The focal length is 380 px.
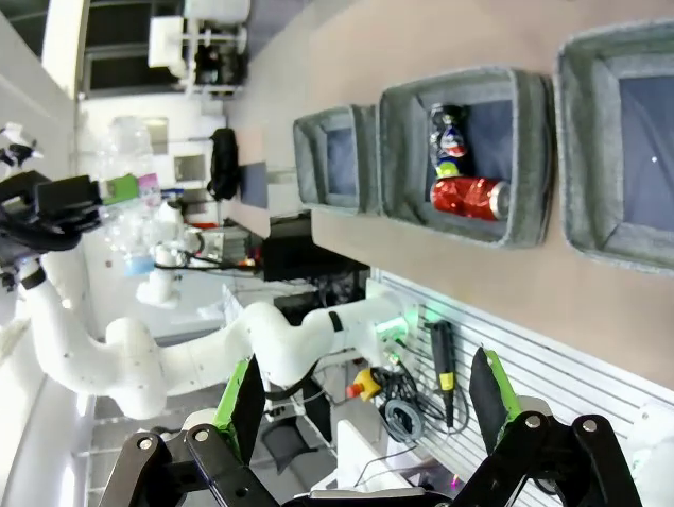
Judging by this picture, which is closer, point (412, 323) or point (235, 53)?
point (412, 323)

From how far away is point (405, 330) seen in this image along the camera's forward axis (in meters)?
0.966

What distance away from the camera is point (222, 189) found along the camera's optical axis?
2323 millimetres

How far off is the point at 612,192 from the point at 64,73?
20.601 ft

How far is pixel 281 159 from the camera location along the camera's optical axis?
385.2 cm

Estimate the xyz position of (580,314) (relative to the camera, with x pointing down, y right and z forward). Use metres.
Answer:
(0.073, 0.301, 0.414)

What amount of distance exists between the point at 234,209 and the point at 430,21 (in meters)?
2.060

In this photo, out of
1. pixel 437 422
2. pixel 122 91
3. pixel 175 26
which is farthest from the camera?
pixel 122 91

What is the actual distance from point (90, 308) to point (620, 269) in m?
6.380

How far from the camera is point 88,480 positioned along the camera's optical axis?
2.426 meters

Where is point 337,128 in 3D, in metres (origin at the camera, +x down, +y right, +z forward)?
(-0.300, 0.000, 0.905)

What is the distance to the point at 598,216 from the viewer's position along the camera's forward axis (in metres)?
0.355

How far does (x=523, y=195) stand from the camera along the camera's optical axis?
0.405 m

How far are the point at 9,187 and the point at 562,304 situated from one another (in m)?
0.663

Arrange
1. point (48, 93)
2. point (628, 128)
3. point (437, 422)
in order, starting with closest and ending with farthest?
point (628, 128)
point (437, 422)
point (48, 93)

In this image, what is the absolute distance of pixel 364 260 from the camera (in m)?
0.874

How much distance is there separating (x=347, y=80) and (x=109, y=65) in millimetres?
5954

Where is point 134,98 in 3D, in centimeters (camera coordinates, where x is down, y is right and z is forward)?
(-246.6, -319.2, 525.8)

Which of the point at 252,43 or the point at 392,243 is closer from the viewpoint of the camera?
the point at 392,243

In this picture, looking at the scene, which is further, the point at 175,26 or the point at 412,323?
the point at 175,26

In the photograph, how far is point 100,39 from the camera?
4.564 m

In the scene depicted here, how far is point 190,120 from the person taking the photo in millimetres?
5746

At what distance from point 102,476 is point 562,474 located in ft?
12.236
